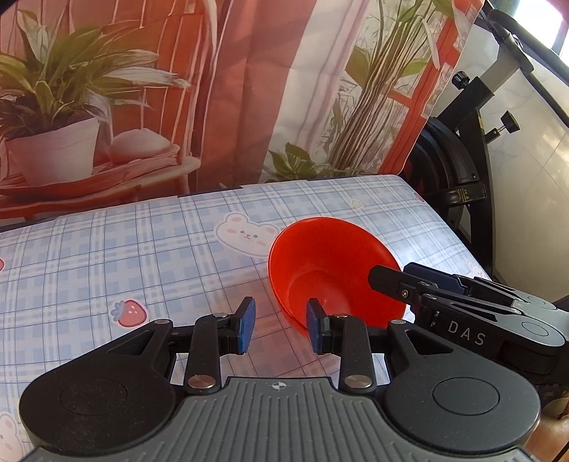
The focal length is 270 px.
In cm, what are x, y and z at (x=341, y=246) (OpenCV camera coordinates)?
(5.4, 0.5, 22.4)

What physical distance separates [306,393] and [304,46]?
1.281 feet

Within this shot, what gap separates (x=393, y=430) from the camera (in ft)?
0.135

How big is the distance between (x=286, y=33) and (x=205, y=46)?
0.107 metres

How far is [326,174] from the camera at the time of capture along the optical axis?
1.769 ft

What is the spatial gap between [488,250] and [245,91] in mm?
669

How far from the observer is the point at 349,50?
12.64 inches

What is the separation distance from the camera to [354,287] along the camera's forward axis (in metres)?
0.223

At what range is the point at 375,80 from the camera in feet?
1.252

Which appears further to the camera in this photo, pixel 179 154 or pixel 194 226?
pixel 179 154

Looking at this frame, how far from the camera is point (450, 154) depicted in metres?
0.572

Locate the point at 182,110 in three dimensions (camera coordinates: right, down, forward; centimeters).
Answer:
(-12.9, -17.5, 31.1)

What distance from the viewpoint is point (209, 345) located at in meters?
0.077

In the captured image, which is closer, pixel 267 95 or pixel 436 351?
pixel 436 351

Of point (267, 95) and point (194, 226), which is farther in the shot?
point (267, 95)

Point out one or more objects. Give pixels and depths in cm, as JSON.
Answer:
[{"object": "printed backdrop", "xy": [231, 89], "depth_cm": 31.8}, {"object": "checked tablecloth", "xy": [142, 256], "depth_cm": 22.5}, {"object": "black exercise bike", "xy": [469, 149], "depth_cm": 53.0}, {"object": "red bowl", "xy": [331, 263], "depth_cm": 23.0}]

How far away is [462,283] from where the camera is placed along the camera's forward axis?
16.7cm

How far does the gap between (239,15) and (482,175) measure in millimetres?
643
